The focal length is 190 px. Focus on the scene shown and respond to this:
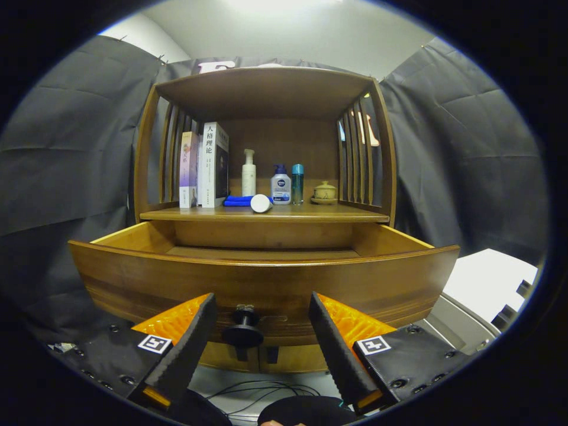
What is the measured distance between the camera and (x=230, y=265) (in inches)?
5.71

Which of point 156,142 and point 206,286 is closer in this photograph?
point 206,286

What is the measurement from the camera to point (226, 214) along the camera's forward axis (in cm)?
35.9

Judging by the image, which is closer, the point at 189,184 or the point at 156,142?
the point at 189,184

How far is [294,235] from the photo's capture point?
0.479 m

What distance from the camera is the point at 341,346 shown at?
0.228 ft

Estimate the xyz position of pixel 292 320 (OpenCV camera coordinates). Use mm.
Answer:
(10, 114, 154)

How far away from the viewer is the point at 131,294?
14.2cm

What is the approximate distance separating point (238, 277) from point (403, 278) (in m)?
0.162

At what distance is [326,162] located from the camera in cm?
68.0

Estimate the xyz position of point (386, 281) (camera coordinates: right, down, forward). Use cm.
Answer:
(10.0, 7.4, 15.8)

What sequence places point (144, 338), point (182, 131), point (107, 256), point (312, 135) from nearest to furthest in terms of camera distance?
1. point (144, 338)
2. point (107, 256)
3. point (182, 131)
4. point (312, 135)

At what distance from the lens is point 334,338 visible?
0.080 meters

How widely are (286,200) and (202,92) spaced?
44.8cm

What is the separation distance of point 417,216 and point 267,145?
925 mm

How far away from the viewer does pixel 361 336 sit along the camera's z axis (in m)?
0.076

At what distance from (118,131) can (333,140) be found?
101.4 cm

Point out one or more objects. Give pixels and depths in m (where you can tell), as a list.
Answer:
- countertop (264, 215): 0.355 m
- small lidded jar (324, 191): 0.589 m
- squat pump bottle (281, 186): 0.562 m
- white pump bottle (248, 173): 0.566 m
- drawer knob (242, 329)
- blue cloth (239, 202): 0.504 m
